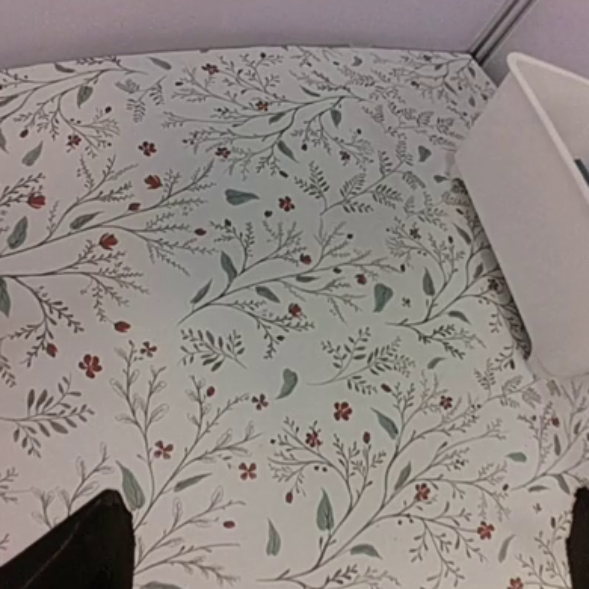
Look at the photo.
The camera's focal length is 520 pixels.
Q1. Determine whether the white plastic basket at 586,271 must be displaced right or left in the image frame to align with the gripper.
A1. left

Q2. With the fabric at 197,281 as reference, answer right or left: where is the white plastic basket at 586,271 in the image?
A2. right

